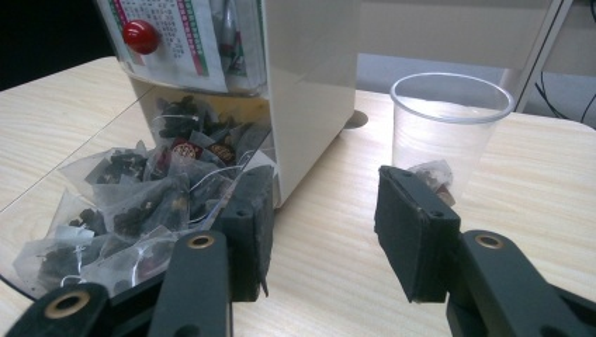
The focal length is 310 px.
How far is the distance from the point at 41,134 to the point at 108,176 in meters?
0.250

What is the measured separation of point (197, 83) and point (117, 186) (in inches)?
2.79

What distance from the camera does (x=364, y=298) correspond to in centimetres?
18.5

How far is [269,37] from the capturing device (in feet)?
0.499

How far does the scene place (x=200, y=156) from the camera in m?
0.210

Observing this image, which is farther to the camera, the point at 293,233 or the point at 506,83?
the point at 506,83

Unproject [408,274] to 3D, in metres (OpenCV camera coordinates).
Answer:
(0.029, 0.027, 0.079)

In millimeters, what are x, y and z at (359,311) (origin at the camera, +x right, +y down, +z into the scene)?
(37, 84, 179)

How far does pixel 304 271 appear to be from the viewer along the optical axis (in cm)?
20.2

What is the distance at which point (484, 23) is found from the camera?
1.220 meters

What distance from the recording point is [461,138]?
0.176 metres

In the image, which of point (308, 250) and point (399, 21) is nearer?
point (308, 250)

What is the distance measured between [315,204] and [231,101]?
4.10 inches

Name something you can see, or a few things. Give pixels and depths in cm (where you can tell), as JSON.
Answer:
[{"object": "clear cup", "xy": [451, 118]}, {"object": "dispenser", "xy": [281, 84], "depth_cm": 17.7}]

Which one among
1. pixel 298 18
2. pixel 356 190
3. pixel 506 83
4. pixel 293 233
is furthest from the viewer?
pixel 506 83

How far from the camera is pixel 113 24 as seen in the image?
18.3 cm

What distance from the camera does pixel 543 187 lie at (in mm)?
253

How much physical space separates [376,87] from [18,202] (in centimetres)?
197.0
